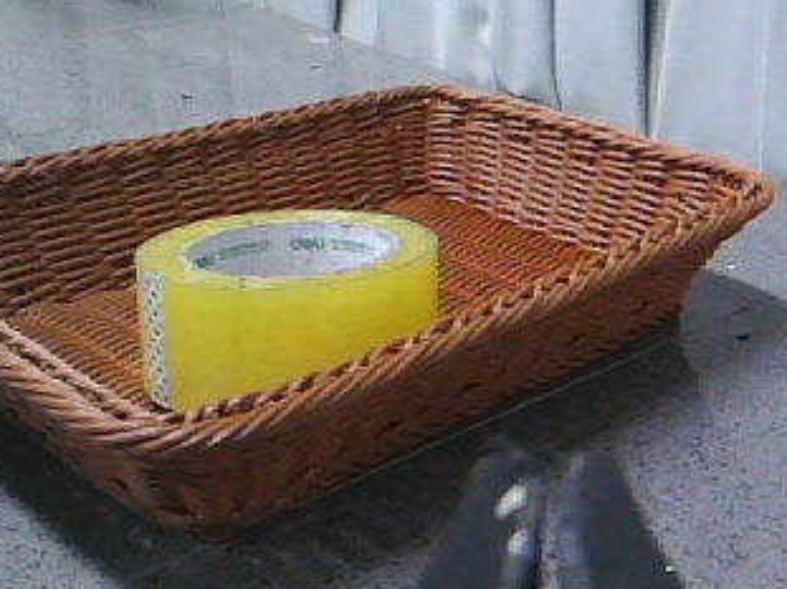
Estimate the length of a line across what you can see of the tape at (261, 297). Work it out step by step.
Real size ≈ 10.6 cm
Edge pixels: (142, 329), (435, 250)
Size in the image = sqrt((435 - 142)^2 + (329 - 250)^2) = 303 px
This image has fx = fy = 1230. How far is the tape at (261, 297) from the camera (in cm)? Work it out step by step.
Depth = focal length * real size / size in the image = 1230 * 10.6 / 303 = 43.0 cm
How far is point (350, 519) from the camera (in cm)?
42.0
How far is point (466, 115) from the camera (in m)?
0.684
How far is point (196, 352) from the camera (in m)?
0.424
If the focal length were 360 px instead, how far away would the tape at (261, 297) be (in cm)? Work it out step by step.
Depth = focal length * real size / size in the image = 360 * 10.6 / 303 = 12.6 cm
